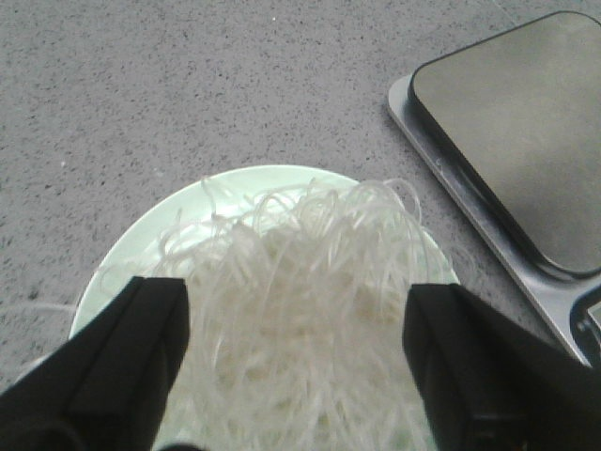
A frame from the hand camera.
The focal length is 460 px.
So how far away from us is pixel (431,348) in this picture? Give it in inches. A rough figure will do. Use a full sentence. In this image, the depth of pixel (431,348) is roughly 4 inches.
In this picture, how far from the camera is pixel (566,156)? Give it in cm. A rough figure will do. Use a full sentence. The z-distance from the camera to pixel (566,156) is 24 centimeters.
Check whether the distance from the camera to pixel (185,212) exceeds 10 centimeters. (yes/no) yes
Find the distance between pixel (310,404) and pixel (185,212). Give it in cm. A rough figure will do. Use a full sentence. The distance from pixel (310,404) to pixel (185,212) is 13 centimeters.
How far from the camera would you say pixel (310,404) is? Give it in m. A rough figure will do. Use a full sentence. From the viewpoint of this photo, pixel (310,404) is 0.16 meters away.
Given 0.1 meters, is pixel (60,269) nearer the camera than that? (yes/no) no
